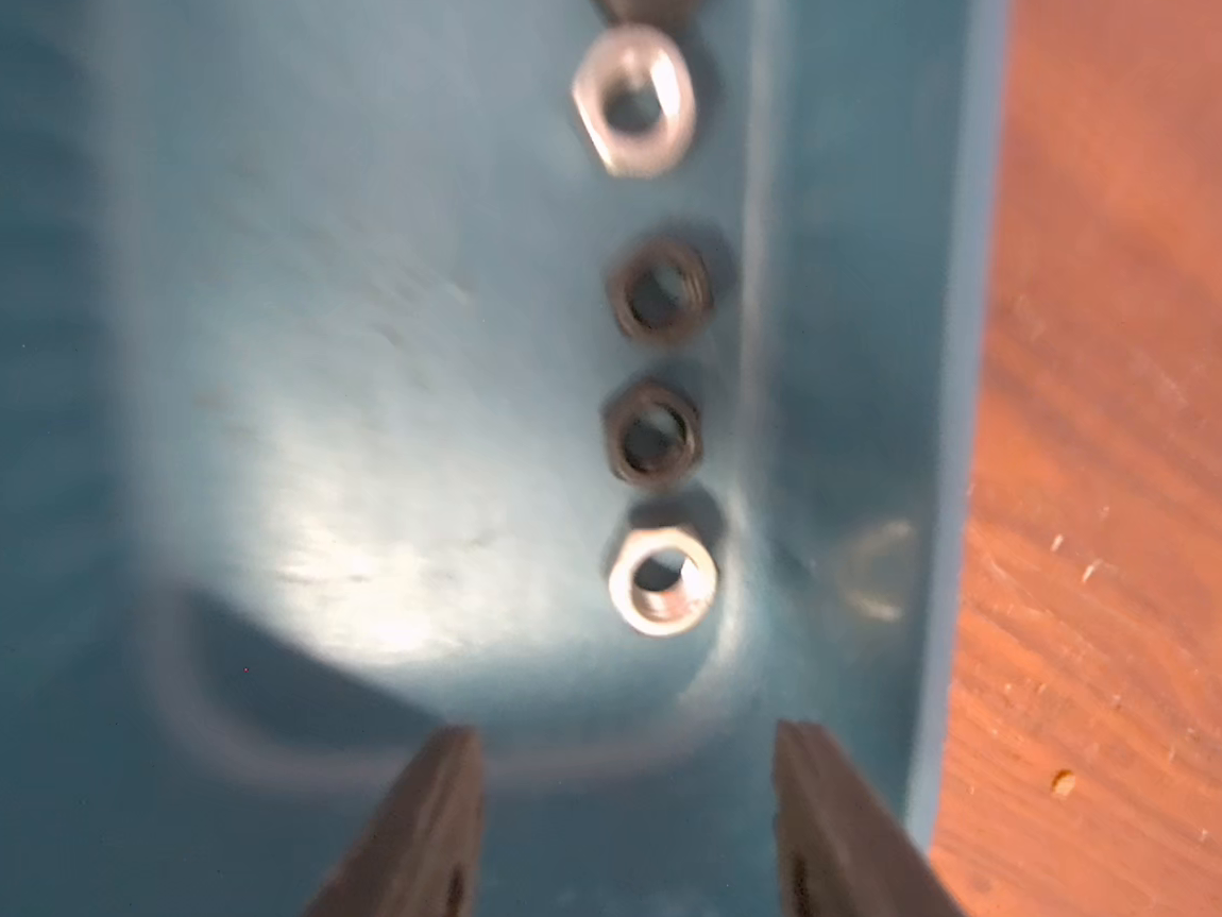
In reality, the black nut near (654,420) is 2 centimeters wide.
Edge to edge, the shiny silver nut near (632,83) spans 3 centimeters.
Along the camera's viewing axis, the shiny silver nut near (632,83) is 16 centimeters out.
